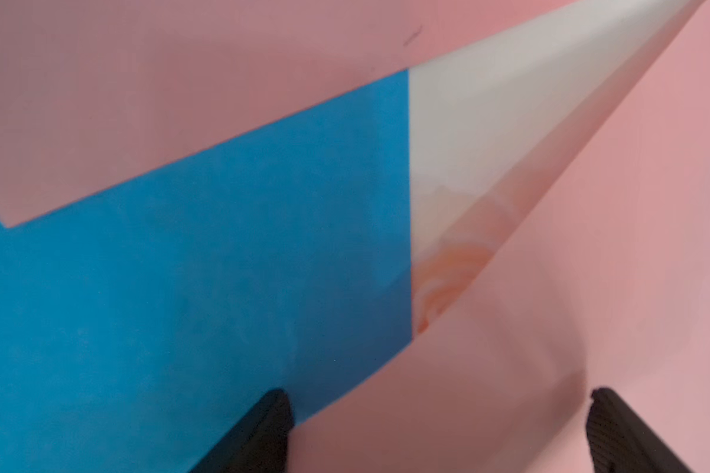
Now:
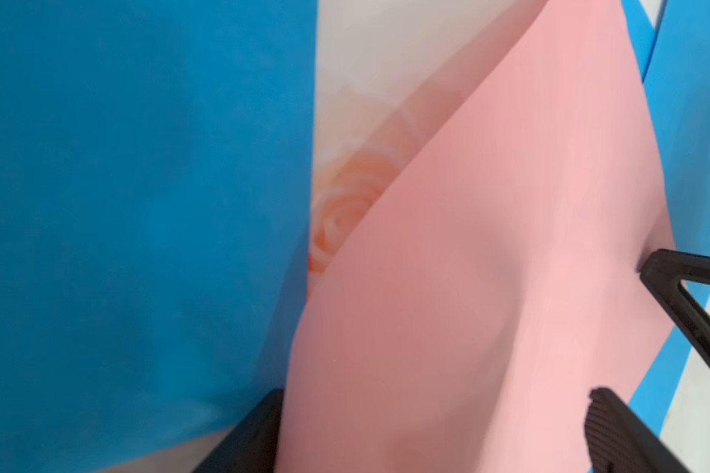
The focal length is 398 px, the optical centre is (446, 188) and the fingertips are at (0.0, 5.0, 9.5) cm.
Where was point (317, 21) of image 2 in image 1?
[409, 134]
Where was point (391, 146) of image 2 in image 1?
[487, 235]
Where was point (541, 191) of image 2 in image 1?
[675, 265]
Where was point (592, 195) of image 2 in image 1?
out of view
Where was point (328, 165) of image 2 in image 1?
[426, 260]
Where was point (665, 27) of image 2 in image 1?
out of view
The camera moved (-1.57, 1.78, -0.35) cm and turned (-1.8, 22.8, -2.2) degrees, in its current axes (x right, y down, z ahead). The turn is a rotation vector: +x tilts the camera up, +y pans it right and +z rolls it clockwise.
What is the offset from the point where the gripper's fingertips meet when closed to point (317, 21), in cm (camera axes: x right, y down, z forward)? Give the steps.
Same point in image 1: (409, 134)
Lens distortion: small
Corrected for the turn = (409, 134) rotated by (1.8, -22.8, 2.2) degrees = (236, 108)
Shift in y = 108 - 21 = 87 px
Pixels from centre = 108 - 188 = -80 px
Depth = (focal length * move down - pixels from centre * move ahead) / shift = (398 * 1.78 - (-80) * (-0.35)) / 87 = (708.44 - 28) / 87 = 680.44 / 87 = 7.8 cm
Right of the camera ~ -2.5 cm
Down from the camera ~ -3.1 cm
From the fingertips = (right, down, depth) - fingertips = (-2.5, -3.1, 7.8) - (0.0, 5.0, 9.5) = (-2.5, -8.1, -1.7) cm
Between the fingers? no
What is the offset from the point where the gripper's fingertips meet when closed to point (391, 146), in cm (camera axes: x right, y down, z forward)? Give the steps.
Same point in image 1: (487, 235)
Lens distortion: small
Corrected for the turn = (487, 235) rotated by (1.8, -22.8, 2.2) degrees = (323, 222)
Shift in y = 222 - 146 = 76 px
Pixels from centre = 222 - 188 = 34 px
Depth = (focal length * move down - pixels from centre * move ahead) / shift = (398 * 1.78 - 34 * (-0.35)) / 76 = (708.44 - (-11.9)) / 76 = 720.34 / 76 = 9.5 cm
Right of the camera = (x - centre x) * depth / focal length = (391 - 446) * 9.5 / 398 = -1.3 cm
Down from the camera = (y - centre y) * depth / focal length = (146 - 188) * 9.5 / 398 = -1.0 cm
From the fingertips = (right, down, depth) - fingertips = (-1.3, -1.0, 9.5) - (0.0, 5.0, 9.5) = (-1.3, -6.0, 0.0) cm
Between the fingers? no
